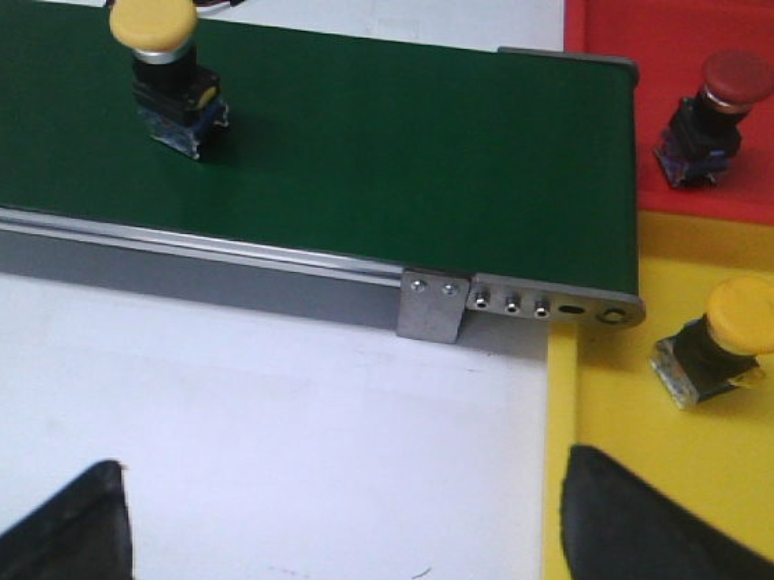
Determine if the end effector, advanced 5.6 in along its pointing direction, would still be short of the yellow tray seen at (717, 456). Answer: Yes
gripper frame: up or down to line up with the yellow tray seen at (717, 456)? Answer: In the tool frame, the vertical direction toward the yellow tray seen at (717, 456) is down.
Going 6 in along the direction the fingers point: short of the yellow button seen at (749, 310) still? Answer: Yes
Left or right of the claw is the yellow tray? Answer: It's right for the yellow tray.
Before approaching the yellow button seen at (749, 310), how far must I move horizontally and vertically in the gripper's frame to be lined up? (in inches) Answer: The gripper should go 7.1 in right and 1.4 in down.
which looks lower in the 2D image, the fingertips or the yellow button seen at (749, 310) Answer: The fingertips are lower in the 2D image.
